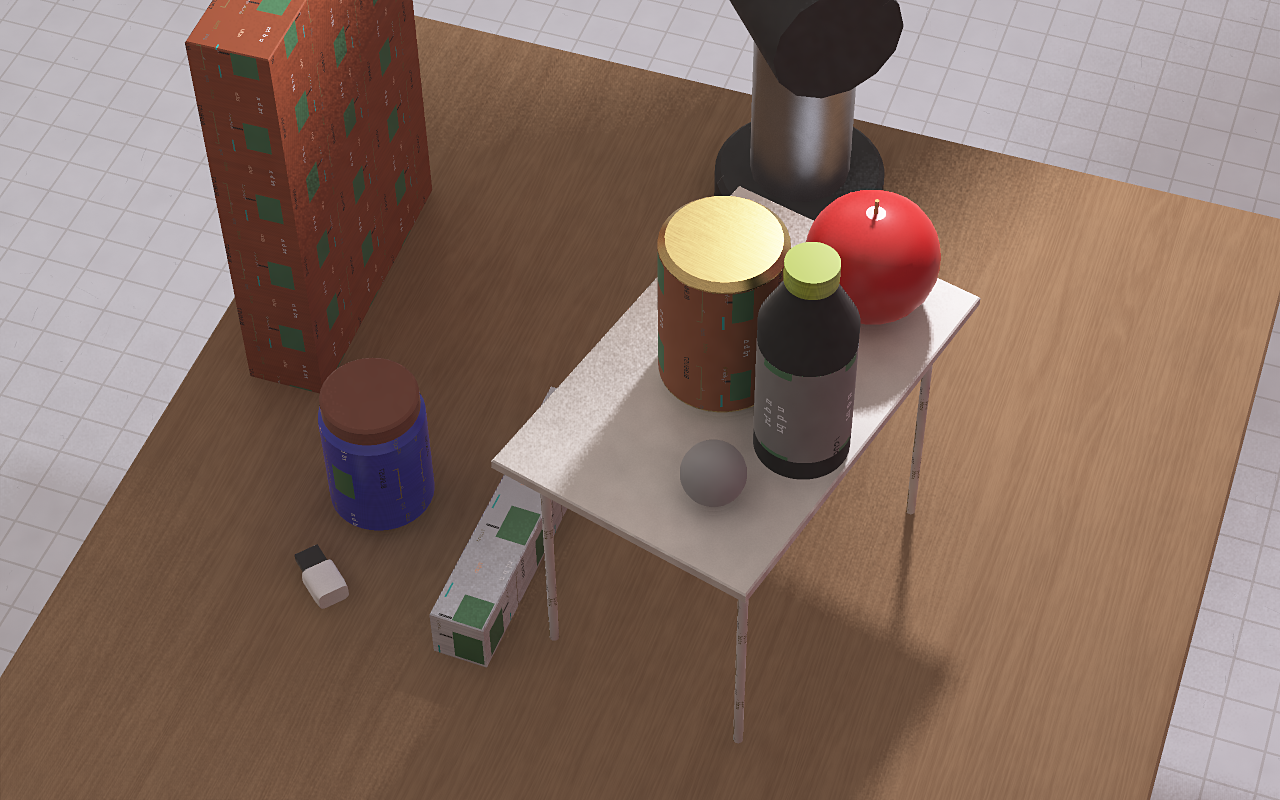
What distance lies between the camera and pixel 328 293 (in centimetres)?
168.9

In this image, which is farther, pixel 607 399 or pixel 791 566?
pixel 791 566

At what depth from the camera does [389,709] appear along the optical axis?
5.132 feet

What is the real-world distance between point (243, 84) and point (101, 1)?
172.9cm

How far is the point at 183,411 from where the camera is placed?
1.720 metres

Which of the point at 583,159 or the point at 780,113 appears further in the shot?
the point at 583,159

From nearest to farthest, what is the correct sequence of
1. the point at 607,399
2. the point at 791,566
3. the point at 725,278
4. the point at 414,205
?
the point at 725,278 < the point at 607,399 < the point at 791,566 < the point at 414,205

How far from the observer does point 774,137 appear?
1.754 meters

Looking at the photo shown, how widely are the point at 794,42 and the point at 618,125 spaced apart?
0.903 ft

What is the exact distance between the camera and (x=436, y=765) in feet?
5.046

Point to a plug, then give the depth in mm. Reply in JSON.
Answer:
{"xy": [321, 577], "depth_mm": 1611}

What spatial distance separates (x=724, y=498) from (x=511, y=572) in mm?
228

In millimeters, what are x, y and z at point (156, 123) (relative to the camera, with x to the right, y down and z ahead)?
(-576, -329, 3019)

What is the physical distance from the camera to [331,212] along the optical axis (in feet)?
5.437

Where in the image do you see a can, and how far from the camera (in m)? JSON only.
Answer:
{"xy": [715, 297], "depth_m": 1.382}

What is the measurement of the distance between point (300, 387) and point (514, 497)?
201 mm

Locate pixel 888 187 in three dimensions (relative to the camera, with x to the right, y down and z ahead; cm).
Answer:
(18.1, -15.5, 185.0)

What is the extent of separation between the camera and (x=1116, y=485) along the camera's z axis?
5.482 feet

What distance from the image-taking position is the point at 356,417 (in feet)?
5.185
